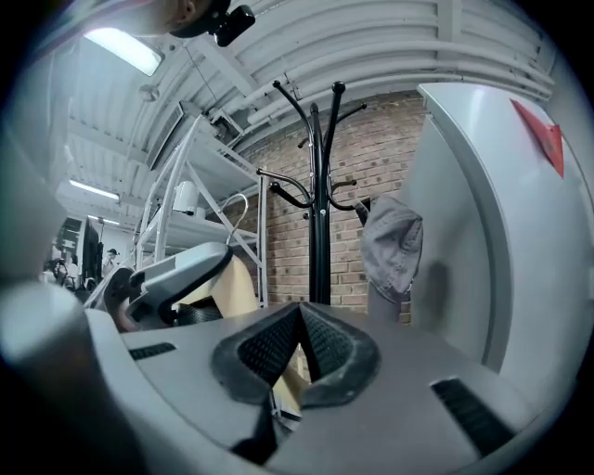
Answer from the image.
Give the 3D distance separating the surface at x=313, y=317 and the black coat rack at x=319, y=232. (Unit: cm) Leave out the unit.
23.8
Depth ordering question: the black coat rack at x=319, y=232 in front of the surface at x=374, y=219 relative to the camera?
nope
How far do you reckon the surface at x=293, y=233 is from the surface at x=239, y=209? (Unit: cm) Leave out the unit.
62.2
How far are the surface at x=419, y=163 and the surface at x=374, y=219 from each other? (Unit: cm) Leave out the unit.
27.1
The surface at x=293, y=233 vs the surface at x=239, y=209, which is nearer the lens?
surface at x=293, y=233
